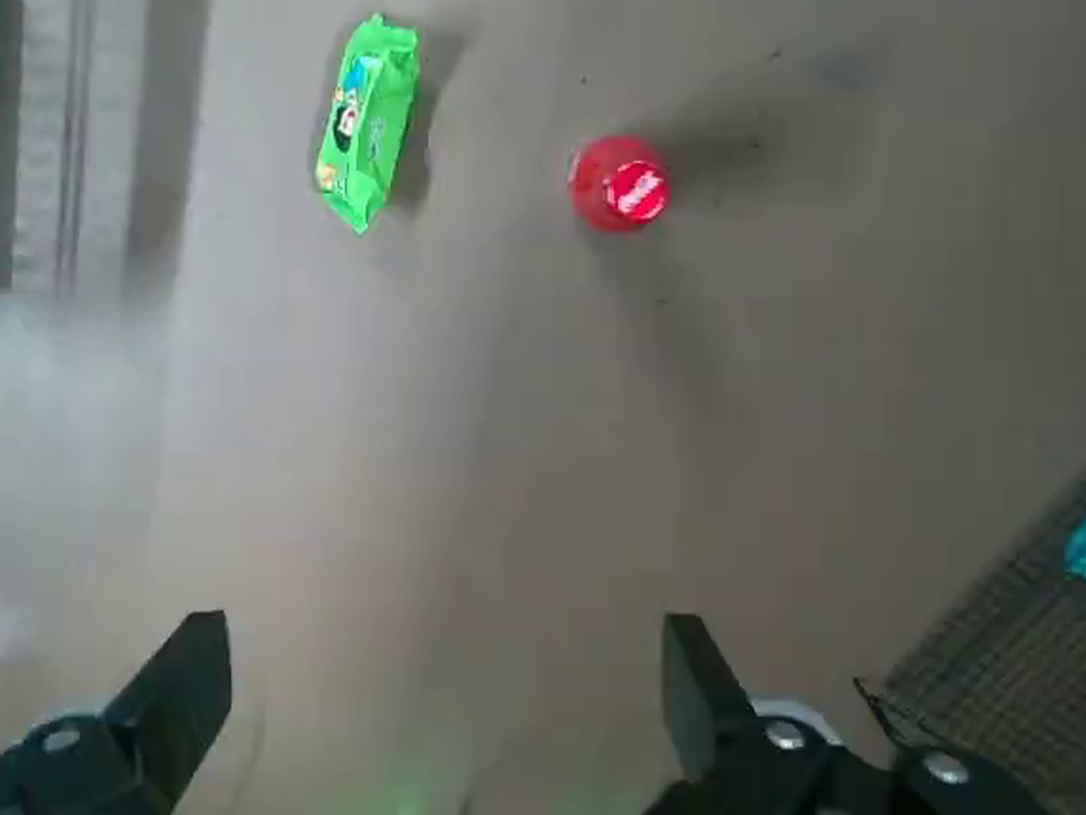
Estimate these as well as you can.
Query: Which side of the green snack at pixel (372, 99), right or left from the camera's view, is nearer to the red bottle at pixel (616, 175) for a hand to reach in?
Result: right
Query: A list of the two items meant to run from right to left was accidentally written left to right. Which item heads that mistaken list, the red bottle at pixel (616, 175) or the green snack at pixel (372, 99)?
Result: the green snack
